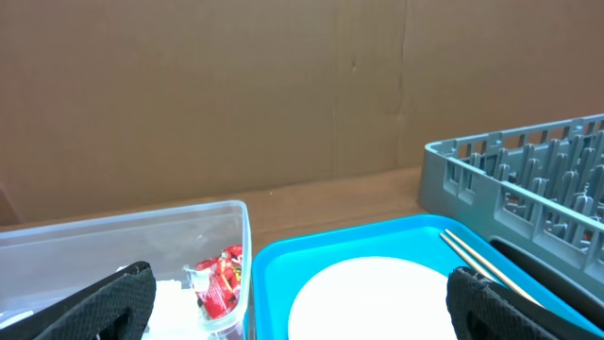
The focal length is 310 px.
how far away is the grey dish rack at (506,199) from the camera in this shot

371 mm.

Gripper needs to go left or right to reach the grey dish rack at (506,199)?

Right.

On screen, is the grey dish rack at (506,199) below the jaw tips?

No.

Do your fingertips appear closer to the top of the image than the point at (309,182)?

No.

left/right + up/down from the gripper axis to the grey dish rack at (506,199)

Right: 248 mm; down: 123 mm.

